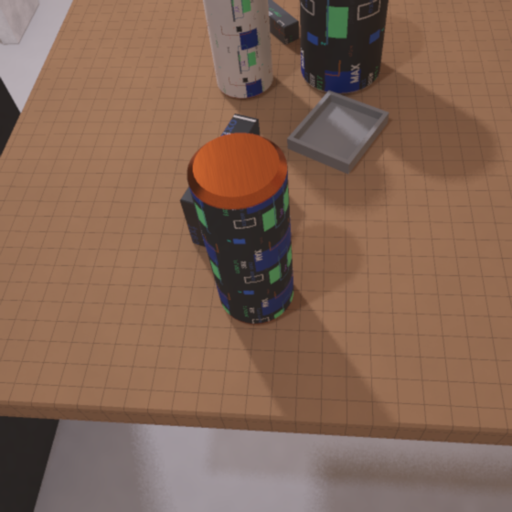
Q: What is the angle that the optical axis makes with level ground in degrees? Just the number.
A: 56
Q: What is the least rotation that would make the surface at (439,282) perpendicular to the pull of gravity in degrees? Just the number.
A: 0
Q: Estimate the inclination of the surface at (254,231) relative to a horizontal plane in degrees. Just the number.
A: 90
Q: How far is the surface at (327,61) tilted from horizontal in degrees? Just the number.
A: 90
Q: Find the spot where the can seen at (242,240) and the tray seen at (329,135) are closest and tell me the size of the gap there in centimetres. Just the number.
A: 10.6
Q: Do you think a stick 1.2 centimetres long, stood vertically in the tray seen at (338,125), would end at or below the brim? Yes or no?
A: no
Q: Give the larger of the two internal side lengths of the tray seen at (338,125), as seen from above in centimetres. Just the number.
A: 6.2
